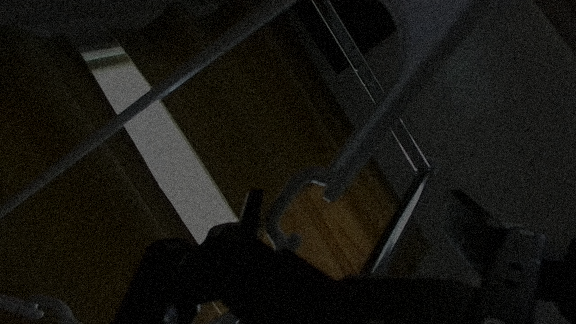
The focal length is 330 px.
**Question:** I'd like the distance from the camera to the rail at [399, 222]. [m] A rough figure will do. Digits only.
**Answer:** 0.4

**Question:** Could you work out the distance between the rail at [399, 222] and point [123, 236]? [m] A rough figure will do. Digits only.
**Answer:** 0.8

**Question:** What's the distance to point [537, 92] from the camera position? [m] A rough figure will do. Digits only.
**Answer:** 1.9

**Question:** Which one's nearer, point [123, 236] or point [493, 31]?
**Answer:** point [123, 236]

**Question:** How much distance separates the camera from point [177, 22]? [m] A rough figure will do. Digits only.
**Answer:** 1.3

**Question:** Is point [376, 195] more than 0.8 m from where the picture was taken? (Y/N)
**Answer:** Y

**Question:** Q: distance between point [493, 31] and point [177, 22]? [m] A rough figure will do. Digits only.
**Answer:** 1.7

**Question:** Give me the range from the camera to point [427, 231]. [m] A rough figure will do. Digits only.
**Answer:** 2.5

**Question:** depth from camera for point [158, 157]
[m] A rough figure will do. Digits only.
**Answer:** 1.2

